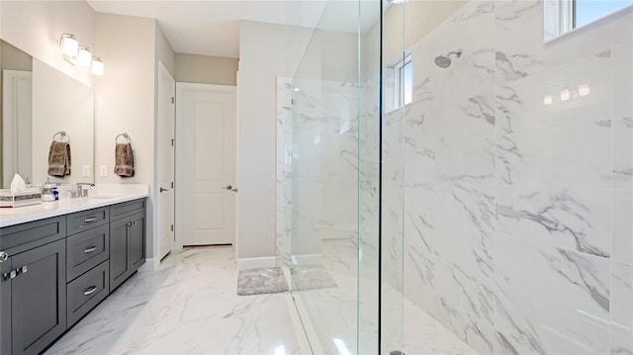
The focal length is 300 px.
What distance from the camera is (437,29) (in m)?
2.04

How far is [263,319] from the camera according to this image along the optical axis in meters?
2.09

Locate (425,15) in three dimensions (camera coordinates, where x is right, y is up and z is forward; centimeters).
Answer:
(78, 117, 217)

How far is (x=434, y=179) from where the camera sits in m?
2.07

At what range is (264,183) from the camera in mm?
3322

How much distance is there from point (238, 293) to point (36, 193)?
1606 millimetres

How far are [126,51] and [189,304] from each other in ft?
8.54

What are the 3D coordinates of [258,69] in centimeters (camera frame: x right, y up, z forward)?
(-63, 118, 330)

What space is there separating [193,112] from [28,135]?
2044 millimetres

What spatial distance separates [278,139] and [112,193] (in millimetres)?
1788

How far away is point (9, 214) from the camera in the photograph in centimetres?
152

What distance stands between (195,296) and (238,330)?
748 millimetres

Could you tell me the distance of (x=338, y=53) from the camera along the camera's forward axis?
146 cm

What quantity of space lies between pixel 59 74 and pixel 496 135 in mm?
3375

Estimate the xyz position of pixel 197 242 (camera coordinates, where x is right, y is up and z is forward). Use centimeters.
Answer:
(-165, -90, 418)

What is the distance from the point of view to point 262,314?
85.2 inches

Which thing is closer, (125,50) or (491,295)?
(491,295)

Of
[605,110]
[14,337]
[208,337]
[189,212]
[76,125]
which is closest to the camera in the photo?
[605,110]

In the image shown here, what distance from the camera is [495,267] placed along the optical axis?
158cm

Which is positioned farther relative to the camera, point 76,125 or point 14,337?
point 76,125

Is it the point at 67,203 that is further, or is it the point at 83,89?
the point at 83,89

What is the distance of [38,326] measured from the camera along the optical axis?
1.54 meters

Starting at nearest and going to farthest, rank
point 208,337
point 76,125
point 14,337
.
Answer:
point 14,337, point 208,337, point 76,125
